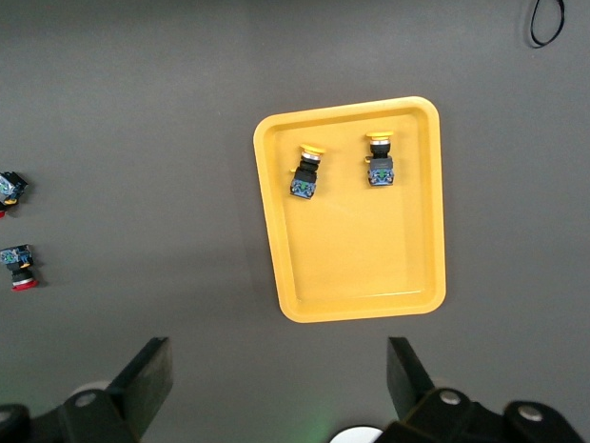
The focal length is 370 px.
Operator: From where this photo was taken, how far away is the spot at (14, 47)? Report lengths in millimetres. Return JSON.
Robot: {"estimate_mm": 566}
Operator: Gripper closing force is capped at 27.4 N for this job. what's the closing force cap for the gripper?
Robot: The gripper closing force is capped at 27.4 N.
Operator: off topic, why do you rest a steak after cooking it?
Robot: Resting lets the juices settle back into the meat so less runs out when you cut it.
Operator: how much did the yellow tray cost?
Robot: The photo doesn't show what the tray cost, so I can't tell.
Operator: What's the 3D distance the spot at (286, 197) to the yellow tray at (370, 258)? Report lengths in millimetres. Return JSON.
Robot: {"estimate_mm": 168}
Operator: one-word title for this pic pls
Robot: Sorting
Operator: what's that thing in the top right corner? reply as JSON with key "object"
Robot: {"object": "black loop of cord or cable"}
